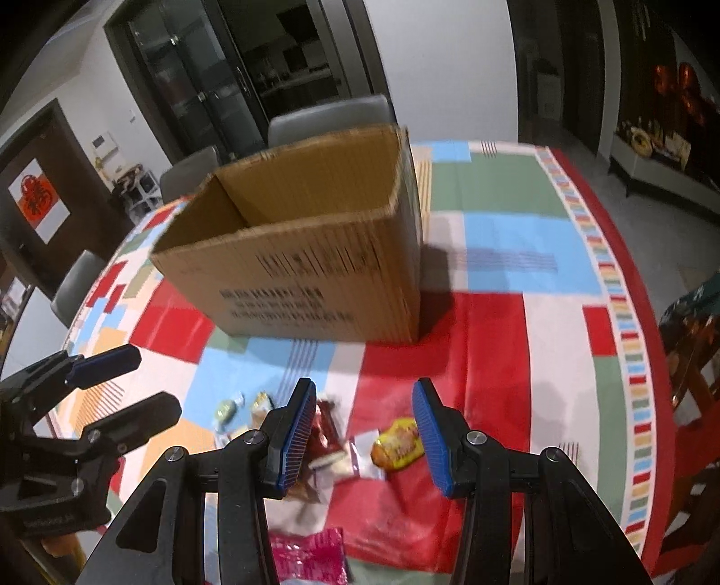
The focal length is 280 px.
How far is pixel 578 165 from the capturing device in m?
1.522

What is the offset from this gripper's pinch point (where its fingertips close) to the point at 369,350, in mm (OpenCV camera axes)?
(4, 2, 137)

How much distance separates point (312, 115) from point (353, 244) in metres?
0.650

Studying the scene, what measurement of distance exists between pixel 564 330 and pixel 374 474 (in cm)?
22.2

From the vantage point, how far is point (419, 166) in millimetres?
451

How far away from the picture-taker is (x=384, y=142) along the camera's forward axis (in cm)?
22.8

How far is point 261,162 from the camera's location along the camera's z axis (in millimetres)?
262

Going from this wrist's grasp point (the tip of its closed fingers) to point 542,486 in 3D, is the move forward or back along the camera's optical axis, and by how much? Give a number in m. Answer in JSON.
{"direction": "back", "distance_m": 0.073}

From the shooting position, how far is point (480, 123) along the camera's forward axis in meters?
1.012

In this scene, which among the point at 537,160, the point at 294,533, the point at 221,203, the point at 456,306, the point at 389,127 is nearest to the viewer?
the point at 294,533

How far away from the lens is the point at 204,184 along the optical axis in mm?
266

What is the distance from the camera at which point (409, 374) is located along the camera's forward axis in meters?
0.243

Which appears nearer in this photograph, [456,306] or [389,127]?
[389,127]

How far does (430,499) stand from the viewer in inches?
6.94

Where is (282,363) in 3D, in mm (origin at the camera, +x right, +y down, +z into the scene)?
(-86, 57, 282)

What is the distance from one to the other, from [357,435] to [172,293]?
42.8 centimetres

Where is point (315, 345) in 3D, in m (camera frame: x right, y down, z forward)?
(-0.050, 0.037, 0.285)

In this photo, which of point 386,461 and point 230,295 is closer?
point 386,461

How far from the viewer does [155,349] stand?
1.152 feet

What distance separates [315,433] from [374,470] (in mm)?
58

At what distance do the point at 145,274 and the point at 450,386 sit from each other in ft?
2.264

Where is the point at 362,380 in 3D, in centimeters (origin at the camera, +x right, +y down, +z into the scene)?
(-0.2, 6.5, 25.1)

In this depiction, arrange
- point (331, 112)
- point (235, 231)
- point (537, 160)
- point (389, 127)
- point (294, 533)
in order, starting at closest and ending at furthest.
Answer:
point (294, 533)
point (389, 127)
point (235, 231)
point (537, 160)
point (331, 112)

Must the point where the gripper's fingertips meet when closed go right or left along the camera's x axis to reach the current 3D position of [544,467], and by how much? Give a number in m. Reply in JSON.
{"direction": "right", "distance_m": 0.053}

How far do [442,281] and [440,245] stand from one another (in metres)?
0.059

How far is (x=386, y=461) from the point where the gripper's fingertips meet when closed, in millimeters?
102

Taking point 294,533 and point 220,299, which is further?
point 220,299
